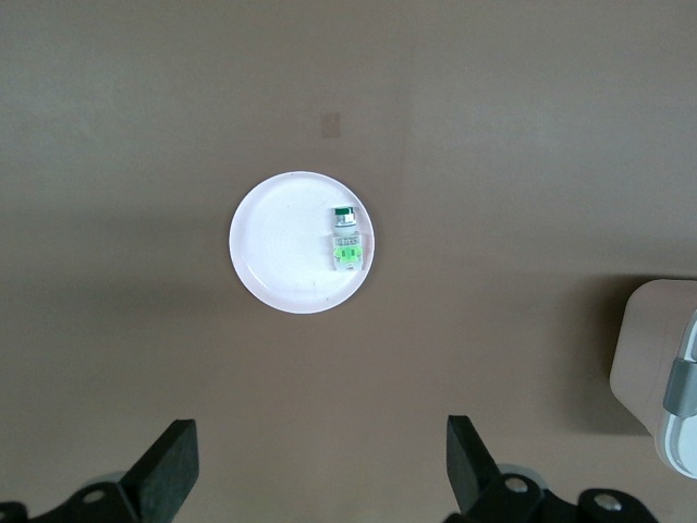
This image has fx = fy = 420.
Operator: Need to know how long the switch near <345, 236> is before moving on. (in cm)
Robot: 8.3
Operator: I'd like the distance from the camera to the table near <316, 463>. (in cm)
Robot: 63.4
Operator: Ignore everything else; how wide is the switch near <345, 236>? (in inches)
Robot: 1.4
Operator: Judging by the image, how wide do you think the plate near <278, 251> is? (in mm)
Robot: 188
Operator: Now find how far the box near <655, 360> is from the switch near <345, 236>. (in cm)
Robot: 40.7
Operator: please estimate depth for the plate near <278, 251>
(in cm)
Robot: 55.5
